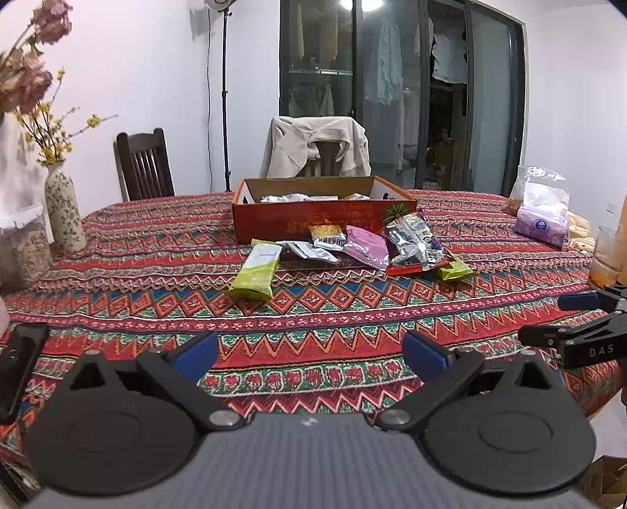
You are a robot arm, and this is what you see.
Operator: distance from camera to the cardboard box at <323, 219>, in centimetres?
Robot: 48.6 cm
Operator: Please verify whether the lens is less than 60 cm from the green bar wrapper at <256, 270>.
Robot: yep
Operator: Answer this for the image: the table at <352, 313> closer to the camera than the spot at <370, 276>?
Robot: yep
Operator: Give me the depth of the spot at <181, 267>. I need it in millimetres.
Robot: 408 mm
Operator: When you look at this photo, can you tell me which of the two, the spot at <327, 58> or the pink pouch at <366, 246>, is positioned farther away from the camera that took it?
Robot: the spot at <327, 58>
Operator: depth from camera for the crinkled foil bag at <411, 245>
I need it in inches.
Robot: 15.5 in
